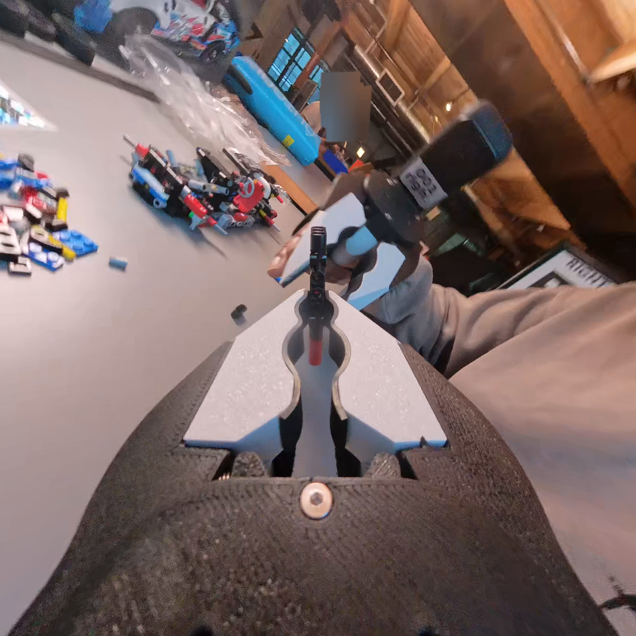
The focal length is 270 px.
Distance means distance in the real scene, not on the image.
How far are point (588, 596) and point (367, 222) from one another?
228 mm

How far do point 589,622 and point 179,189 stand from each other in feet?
1.040

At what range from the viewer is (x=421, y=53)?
15.212ft

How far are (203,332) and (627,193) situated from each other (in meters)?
4.912

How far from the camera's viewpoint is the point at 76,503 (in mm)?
101

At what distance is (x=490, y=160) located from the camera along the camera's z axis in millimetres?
183

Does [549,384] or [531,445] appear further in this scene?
[549,384]

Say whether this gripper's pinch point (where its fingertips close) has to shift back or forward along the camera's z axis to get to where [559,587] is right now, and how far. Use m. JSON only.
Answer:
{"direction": "back", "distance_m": 0.109}

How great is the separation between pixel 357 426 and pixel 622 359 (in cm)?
32.6

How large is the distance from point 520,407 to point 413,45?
6.728 meters

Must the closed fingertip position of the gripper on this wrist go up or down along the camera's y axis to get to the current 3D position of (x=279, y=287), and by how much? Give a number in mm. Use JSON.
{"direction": "up", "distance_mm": 24}

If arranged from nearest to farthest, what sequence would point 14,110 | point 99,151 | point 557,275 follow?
point 14,110 → point 99,151 → point 557,275

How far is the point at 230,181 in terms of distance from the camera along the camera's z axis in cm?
29.5

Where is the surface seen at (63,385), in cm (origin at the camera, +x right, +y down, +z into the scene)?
(-11.5, 3.0, 12.0)

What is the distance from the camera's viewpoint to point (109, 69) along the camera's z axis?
387 millimetres

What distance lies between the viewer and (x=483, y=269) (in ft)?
3.908

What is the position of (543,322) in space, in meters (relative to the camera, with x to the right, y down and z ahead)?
(0.271, 0.005, 0.320)

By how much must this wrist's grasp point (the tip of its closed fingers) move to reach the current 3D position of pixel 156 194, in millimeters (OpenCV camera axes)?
(-147, -98, 91)

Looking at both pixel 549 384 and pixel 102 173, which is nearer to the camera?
pixel 102 173

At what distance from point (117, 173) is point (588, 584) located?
18.56 inches

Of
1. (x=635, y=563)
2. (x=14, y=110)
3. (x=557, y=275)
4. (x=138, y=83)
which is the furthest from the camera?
(x=557, y=275)

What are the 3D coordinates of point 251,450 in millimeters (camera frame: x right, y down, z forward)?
(-16, 32, 64)

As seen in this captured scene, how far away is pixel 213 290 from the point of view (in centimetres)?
23.8

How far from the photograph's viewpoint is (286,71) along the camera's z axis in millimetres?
4939

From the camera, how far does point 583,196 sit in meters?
3.507

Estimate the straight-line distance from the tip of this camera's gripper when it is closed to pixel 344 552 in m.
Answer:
0.121
